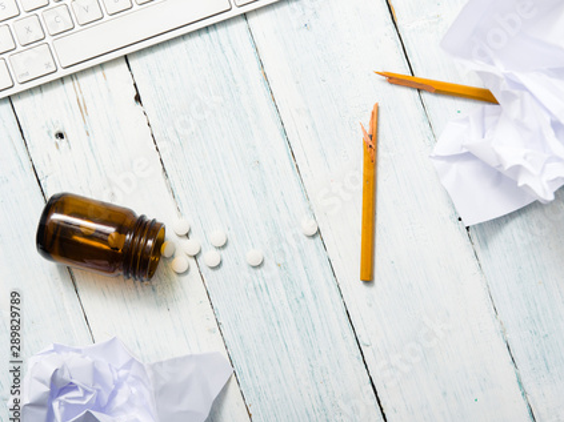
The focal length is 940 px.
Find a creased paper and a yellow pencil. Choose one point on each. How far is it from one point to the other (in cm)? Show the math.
Creased paper: pixel (118, 394), depth ~ 55.6 cm
Yellow pencil: pixel (370, 197), depth ~ 56.3 cm
Difference in the image plane ~ 19.0 cm
Depth difference = 56.3 - 55.6 = 0.7 cm
Total distance = sqrt(difference in the image plane**2 + depth difference**2) = sqrt(19.0**2 + 0.7**2) = 19.0 cm
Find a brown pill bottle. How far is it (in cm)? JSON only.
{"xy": [100, 237], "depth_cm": 54.7}
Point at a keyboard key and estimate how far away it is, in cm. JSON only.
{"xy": [32, 63], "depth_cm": 55.7}
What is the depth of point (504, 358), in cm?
56.9
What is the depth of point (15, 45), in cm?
55.3
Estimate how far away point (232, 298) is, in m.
0.573
